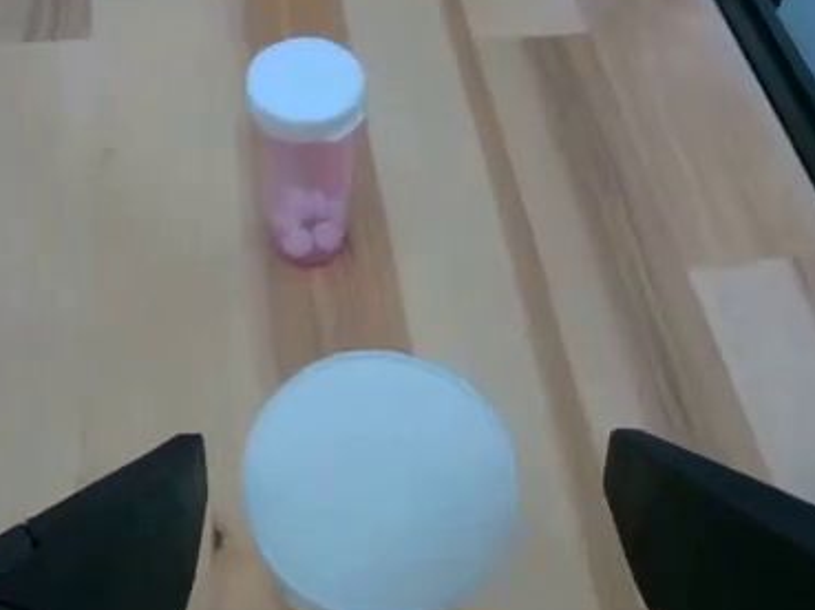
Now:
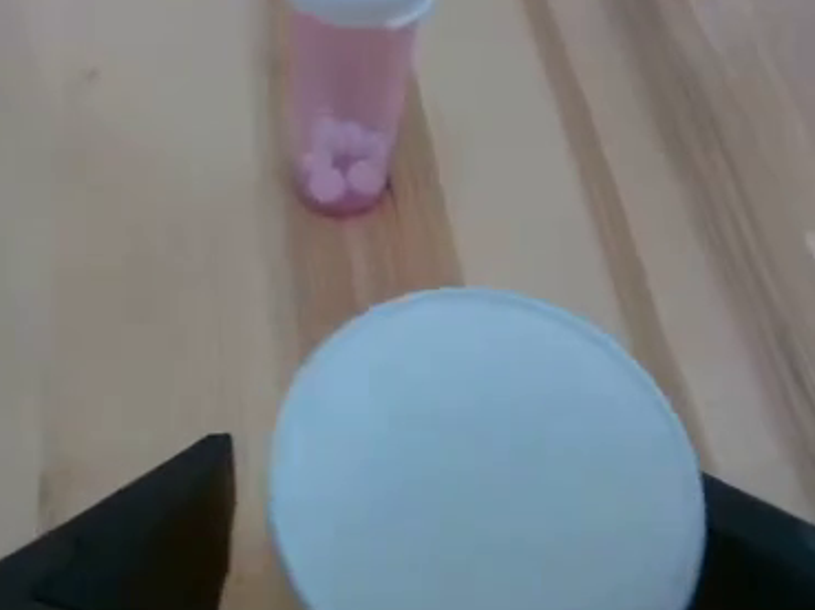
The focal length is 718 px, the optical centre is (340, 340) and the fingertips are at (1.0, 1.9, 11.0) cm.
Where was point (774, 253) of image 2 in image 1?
[661, 285]
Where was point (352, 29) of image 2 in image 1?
[302, 144]
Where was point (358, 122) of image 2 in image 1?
[321, 192]
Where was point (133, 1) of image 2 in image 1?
[139, 86]
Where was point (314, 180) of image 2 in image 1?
[287, 239]
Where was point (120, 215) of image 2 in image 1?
[133, 270]
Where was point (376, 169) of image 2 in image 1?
[336, 229]
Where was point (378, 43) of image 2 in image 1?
[323, 151]
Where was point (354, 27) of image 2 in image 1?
[303, 143]
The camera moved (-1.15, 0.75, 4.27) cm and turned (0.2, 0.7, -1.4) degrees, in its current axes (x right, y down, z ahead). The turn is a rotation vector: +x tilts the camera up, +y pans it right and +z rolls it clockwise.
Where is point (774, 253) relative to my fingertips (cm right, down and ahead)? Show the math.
Same point in image 1: (661, 285)
Lens distortion: small
Without the rotation = (661, 285) rotated by (-0.2, -0.7, 1.4) degrees = (652, 296)
Disparity in x = 652 − 774 = -122 px
Pixels from centre = 652 − 340 = 312 px
Depth = (focal length × move right − pixels from centre × move ahead) / disparity = (718 × (-1.15) − 312 × 4.27) / (-122) = (-825.7 − 1332.24) / (-122) = -2157.94 / (-122) = 17.7 cm
Right of the camera = (x − centre x) × depth / focal length = (774 − 340) × 17.7 / 718 = 10.7 cm
Down from the camera = (y − centre y) × depth / focal length = (253 − 340) × 17.7 / 718 = -2.1 cm
Offset = (right, down, depth) − fingertips = (10.7, -2.1, 17.7) − (1.0, 1.9, 11.0) = (9.7, -4.0, 6.7) cm
Between the fingers? no
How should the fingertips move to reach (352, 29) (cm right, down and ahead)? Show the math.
Same point in image 1: (302, 144)
Lens distortion: small
Without the rotation = (302, 144) rotated by (-0.2, -0.7, 1.4) degrees = (298, 146)
Disparity in y = 146 − 29 = 117 px
Pixels from centre = 146 − 340 = -194 px
Depth = (focal length × move down − pixels from centre × move ahead) / disparity = (718 × 0.75 − (-194) × 4.27) / 117 = (538.5 − (-828.38)) / 117 = 1366.88 / 117 = 11.7 cm
Right of the camera = (x − centre x) × depth / focal length = (352 − 340) × 11.7 / 718 = 0.2 cm
Down from the camera = (y − centre y) × depth / focal length = (29 − 340) × 11.7 / 718 = -5.1 cm
Offset = (right, down, depth) − fingertips = (0.2, -5.1, 11.7) − (1.0, 1.9, 11.0) = (-0.8, -7.0, 0.7) cm
Between the fingers? no
